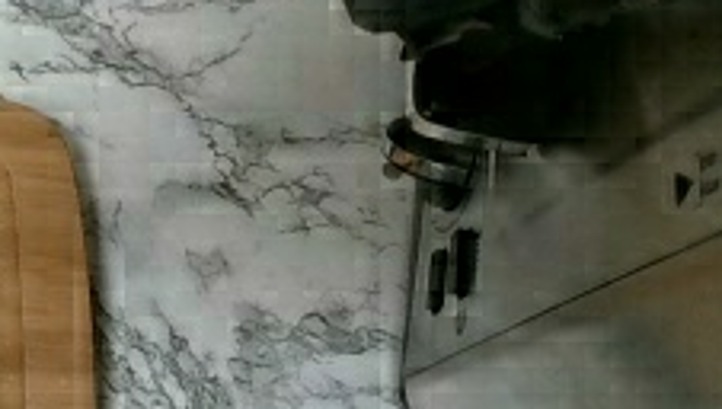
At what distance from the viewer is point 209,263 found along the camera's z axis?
273 mm

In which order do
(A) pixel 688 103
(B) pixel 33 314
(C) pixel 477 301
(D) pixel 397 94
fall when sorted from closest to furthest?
1. (A) pixel 688 103
2. (C) pixel 477 301
3. (B) pixel 33 314
4. (D) pixel 397 94

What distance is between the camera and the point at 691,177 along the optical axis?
0.15 meters

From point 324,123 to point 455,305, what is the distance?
91 millimetres

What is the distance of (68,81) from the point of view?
10.96 inches

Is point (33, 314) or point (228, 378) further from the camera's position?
point (228, 378)

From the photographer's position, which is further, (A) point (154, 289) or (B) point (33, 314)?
(A) point (154, 289)

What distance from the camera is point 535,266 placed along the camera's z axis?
7.55 inches

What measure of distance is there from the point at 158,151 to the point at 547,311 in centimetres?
13.7

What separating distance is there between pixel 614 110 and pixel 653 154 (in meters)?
0.01

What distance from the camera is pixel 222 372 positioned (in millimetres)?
264

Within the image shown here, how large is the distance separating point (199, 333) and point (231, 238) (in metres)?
0.03

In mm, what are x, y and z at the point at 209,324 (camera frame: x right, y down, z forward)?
(-42, 33, 267)

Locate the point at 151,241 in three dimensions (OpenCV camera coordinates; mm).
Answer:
(-58, 10, 270)

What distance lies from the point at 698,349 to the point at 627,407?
0.070ft

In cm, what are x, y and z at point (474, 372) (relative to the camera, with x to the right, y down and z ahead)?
(2.4, 3.6, 21.3)

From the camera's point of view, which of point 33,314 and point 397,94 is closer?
point 33,314

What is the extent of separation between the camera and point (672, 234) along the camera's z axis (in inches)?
5.97

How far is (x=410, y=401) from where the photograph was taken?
246 mm

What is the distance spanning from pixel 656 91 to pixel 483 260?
0.07m

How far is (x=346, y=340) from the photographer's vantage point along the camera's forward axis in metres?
0.28

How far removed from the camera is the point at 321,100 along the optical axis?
0.981 ft

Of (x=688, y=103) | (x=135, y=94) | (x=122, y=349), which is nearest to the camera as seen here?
(x=688, y=103)
